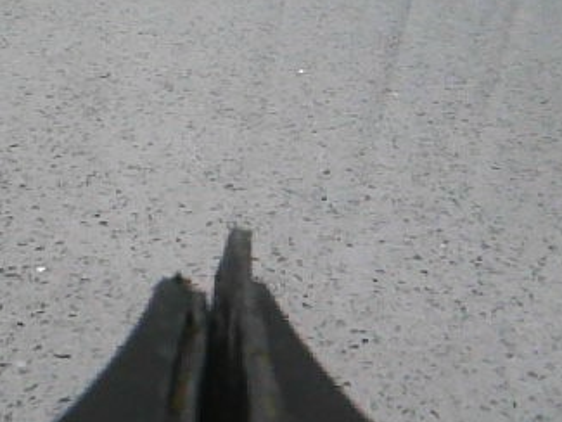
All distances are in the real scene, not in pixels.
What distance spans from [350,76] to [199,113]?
9.2 centimetres

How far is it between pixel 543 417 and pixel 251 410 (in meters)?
0.15

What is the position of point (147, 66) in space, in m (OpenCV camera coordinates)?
(-0.059, -0.064, 0.372)

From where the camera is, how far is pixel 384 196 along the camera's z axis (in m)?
0.31

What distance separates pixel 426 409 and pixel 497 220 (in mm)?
106

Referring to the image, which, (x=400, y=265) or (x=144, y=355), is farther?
(x=400, y=265)

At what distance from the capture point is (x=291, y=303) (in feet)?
0.80

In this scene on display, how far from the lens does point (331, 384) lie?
0.304 ft

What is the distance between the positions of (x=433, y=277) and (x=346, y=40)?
207 millimetres

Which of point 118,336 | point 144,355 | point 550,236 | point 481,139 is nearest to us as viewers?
point 144,355

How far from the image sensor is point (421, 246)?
11.08 inches

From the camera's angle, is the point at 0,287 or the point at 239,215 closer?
the point at 0,287

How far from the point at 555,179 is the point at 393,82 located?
0.311 feet

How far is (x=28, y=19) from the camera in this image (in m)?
0.40

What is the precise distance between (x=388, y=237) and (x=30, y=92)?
0.507 feet

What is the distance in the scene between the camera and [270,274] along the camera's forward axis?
0.25m

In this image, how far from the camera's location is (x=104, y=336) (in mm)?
219

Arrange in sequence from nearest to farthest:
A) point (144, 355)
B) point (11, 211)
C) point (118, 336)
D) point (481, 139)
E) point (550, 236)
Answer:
point (144, 355) < point (118, 336) < point (11, 211) < point (550, 236) < point (481, 139)

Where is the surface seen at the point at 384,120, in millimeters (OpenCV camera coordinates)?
(44, -39, 363)

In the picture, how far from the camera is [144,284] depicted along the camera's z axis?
23.9 cm

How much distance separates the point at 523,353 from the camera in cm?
24.3

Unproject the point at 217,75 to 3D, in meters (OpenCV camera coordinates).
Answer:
(-0.029, -0.061, 0.377)

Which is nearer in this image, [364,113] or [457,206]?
[457,206]
